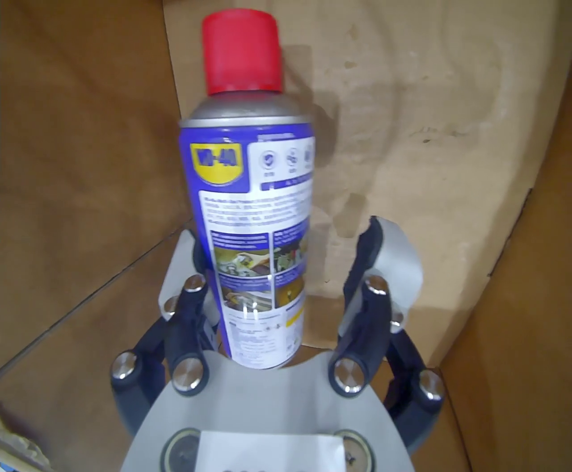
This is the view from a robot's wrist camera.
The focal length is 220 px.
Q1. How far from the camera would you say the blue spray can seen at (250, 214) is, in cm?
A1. Around 8.2 cm.

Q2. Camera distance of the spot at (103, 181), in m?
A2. Around 0.095 m.

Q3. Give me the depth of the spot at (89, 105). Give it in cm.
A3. Around 8.5 cm.

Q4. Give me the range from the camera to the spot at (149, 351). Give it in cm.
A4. Around 7.5 cm.

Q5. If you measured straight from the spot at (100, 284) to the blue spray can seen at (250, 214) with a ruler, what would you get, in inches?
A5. Around 3.2 in.

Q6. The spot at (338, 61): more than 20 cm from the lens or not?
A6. No.

